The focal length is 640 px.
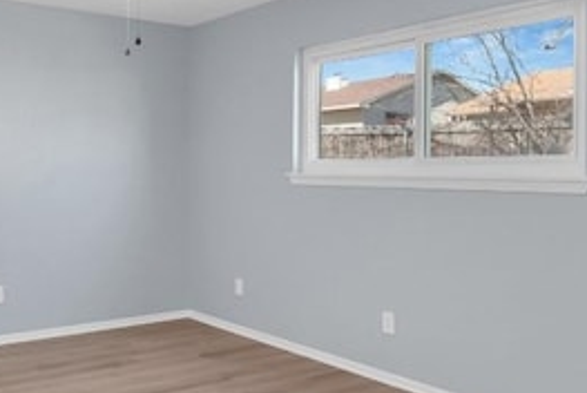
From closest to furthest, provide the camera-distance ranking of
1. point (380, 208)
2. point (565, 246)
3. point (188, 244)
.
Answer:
point (565, 246), point (380, 208), point (188, 244)

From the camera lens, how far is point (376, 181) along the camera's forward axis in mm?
4124

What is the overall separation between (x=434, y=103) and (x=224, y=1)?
1.66m

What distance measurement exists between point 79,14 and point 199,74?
3.75 feet

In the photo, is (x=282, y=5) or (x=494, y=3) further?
(x=282, y=5)

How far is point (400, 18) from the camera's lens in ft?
13.1

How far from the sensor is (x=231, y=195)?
5.08 m

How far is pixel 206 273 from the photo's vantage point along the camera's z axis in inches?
209

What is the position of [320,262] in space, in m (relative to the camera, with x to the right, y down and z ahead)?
(0.13, 0.43, 4.44)

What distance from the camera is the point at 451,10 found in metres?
3.77

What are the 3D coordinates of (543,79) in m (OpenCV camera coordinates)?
(1.18, -0.59, 3.60)

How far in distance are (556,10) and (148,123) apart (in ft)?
9.67

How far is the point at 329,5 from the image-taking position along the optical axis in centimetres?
435

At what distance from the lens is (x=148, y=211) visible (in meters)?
5.17

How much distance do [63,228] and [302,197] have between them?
5.81 feet

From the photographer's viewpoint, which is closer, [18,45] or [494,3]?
[494,3]

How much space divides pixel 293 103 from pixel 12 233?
2.22 m

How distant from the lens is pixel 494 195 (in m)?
3.62

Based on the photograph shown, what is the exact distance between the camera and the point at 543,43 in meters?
3.58

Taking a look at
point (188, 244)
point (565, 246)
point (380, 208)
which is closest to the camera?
point (565, 246)

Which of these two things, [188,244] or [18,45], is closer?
[18,45]

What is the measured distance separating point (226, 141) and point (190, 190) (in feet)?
1.96

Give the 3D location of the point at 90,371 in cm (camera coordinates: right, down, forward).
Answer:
(-126, 109, 381)
